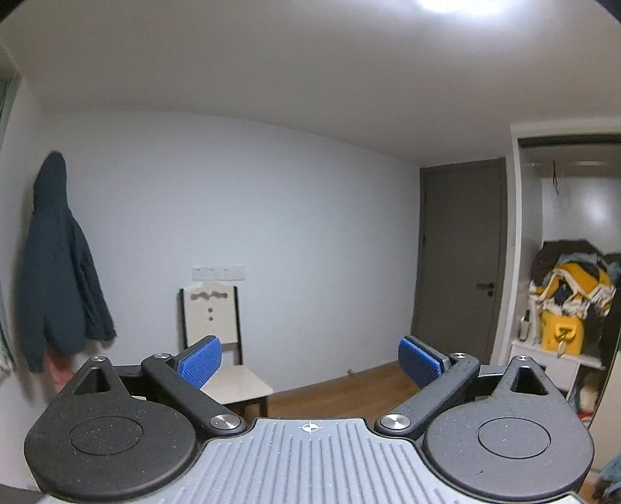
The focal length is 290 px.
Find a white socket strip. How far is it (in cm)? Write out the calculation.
Position in the image: (219, 273)
Endpoints: (191, 273), (244, 273)
Apparent size = 244 - 191 = 53 px
Physical size: about 33.8 cm
Depth = focal length * physical size / apparent size = 290 * 33.8 / 53 = 184.9 cm
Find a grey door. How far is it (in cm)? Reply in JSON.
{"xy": [460, 255], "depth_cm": 225.8}
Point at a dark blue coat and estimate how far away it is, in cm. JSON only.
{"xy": [58, 267], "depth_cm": 100.7}
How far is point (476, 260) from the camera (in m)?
2.139
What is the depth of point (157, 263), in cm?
157.1
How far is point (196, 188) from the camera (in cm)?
165.4
